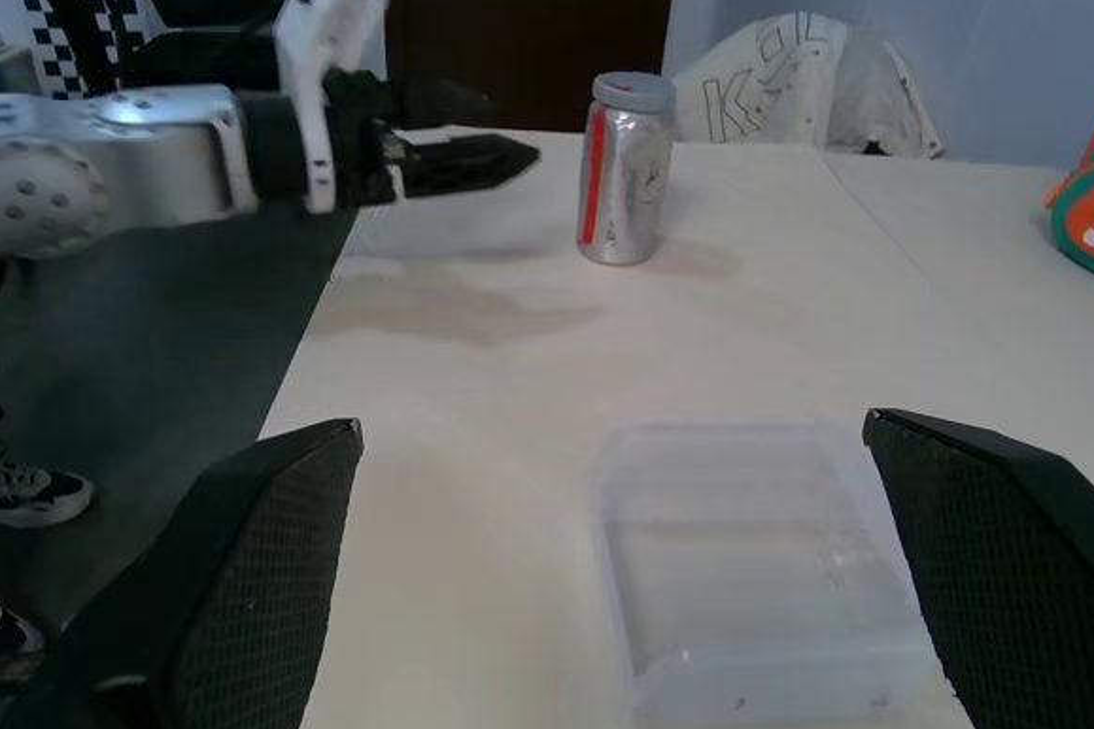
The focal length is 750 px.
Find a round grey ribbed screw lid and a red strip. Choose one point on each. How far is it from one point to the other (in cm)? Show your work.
Round grey ribbed screw lid: pixel (645, 93), depth ≈ 42.0 cm
Red strip: pixel (599, 118), depth ≈ 43.4 cm
Gap across the image ≈ 2.7 cm
Depth gap = 43.4 - 42.0 = 1.4 cm
Total distance = √(gap across the image² + depth gap²) = √(2.7² + 1.4²) = 3.0 cm
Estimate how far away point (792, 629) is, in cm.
26.5
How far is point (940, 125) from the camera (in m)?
1.133
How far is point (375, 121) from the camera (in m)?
0.362
